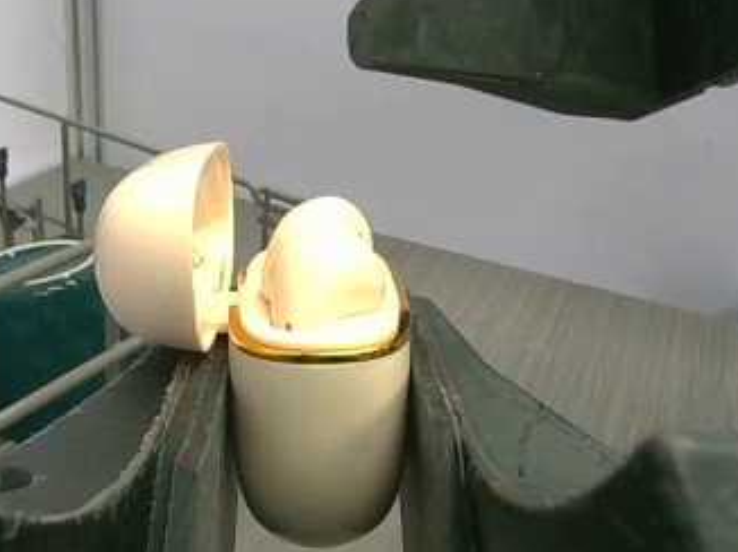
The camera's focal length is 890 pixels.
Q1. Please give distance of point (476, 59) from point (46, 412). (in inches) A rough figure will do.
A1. I get 14 in.

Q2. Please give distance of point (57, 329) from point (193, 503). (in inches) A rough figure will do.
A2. I get 16 in.

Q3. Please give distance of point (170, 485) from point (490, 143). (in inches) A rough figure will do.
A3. I get 30 in.

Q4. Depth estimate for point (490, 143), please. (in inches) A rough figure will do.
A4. That's 32 in.

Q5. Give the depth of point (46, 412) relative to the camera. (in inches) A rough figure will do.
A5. Point (46, 412) sits about 18 in away.

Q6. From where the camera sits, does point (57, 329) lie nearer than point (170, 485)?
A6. no

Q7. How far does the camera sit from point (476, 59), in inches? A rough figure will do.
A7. 7 in.

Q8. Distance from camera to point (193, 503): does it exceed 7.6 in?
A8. no

